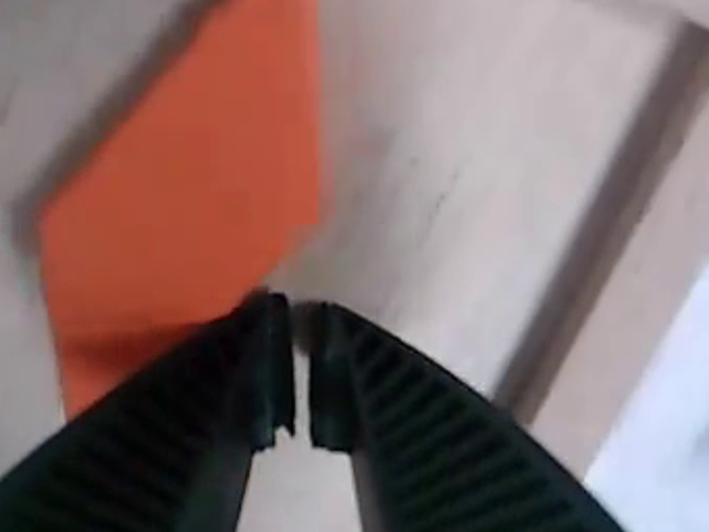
distance camera to the spot at (512, 258):
0.13 metres
straight-line distance the spot at (98, 210) to the spot at (512, 258):
0.06 metres
the spot at (445, 134) distance from the spot at (645, 235):
0.03 metres
lens-to-spot at (585, 526) distance:
0.09 metres
depth at the spot at (98, 210):
0.12 metres
range to the spot at (435, 343):
0.13 metres
